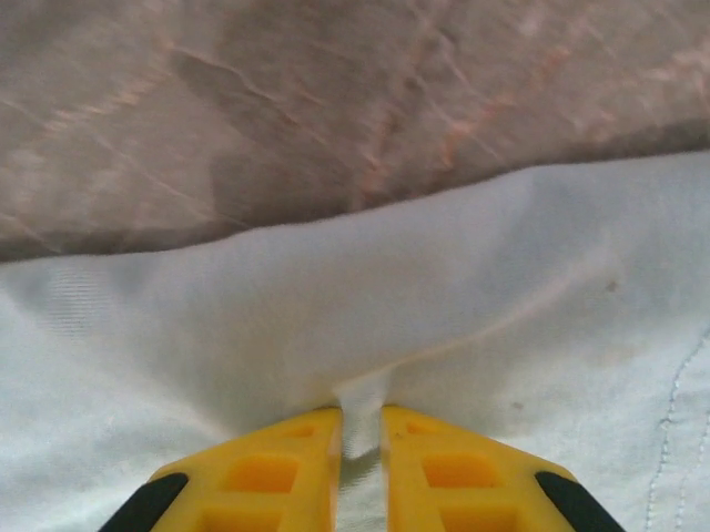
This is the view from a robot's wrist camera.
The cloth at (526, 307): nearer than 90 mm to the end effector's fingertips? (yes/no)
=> yes
